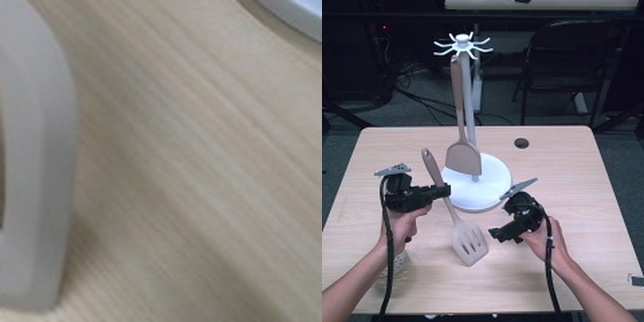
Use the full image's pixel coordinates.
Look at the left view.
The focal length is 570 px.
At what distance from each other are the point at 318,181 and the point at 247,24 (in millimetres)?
58

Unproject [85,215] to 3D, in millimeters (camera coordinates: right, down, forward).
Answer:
(-23, 17, 174)

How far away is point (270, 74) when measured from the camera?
0.594 feet

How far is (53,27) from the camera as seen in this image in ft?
0.649

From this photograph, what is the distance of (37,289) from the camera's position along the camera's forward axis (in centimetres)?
15.9

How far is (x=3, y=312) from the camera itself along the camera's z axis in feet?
0.550

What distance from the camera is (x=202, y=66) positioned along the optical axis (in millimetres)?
185

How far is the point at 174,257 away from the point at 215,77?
6.0cm

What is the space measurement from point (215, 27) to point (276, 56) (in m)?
0.023

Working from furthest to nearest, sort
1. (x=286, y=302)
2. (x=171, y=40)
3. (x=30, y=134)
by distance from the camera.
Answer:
(x=171, y=40), (x=286, y=302), (x=30, y=134)

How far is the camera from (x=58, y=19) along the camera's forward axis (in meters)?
0.199

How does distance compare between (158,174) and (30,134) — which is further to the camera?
(158,174)

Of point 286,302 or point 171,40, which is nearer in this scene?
point 286,302

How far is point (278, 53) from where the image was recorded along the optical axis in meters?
0.183

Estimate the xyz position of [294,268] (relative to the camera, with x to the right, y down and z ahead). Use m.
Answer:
(0.038, 0.031, 0.160)

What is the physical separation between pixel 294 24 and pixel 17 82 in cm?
9.4

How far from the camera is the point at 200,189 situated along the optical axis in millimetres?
172

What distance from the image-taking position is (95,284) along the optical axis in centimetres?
16.7

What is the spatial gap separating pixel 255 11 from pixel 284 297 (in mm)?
93

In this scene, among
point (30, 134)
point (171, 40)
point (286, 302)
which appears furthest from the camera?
point (171, 40)

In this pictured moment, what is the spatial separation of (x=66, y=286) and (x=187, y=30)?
0.300 feet

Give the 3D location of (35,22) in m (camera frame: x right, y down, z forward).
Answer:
(-0.029, -0.032, 0.133)
